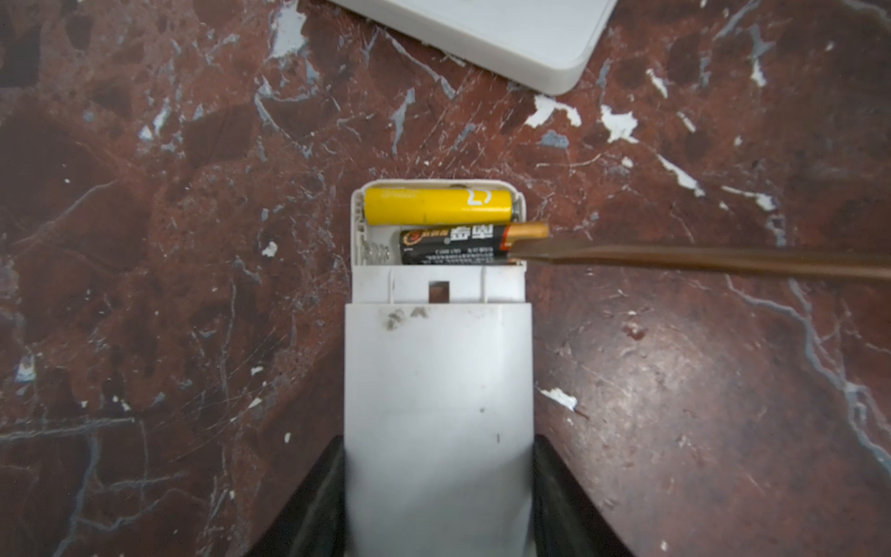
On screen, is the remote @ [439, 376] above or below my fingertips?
above
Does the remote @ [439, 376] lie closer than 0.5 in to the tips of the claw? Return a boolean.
false
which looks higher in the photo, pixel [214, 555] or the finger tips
the finger tips
